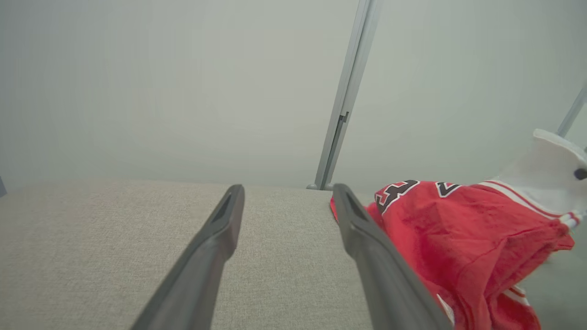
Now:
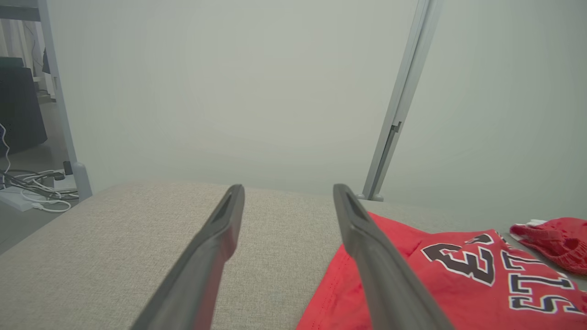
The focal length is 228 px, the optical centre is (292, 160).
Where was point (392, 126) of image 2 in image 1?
[340, 116]
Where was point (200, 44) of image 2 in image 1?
[131, 27]
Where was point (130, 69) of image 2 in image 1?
[47, 56]
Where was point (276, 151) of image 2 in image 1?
[224, 145]
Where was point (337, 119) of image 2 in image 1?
[286, 110]
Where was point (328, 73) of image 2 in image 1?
[275, 63]
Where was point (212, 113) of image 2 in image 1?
[149, 105]
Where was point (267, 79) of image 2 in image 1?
[210, 68]
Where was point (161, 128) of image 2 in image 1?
[90, 122]
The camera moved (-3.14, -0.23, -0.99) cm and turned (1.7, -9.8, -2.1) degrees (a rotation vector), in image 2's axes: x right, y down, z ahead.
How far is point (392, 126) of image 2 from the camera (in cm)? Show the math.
In image 1: (340, 116)
Lens distortion: small
With the camera's turn undone = (340, 116) rotated by (-1.7, 9.8, 2.1) degrees = (384, 123)
Shift in x = 384 - 392 = -8 px, too small to triangulate
Depth by eye ~ 70.9 cm
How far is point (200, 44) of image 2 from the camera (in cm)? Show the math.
In image 1: (131, 27)
Lens distortion: too large to triangulate
Depth by eye ~ 59.0 cm
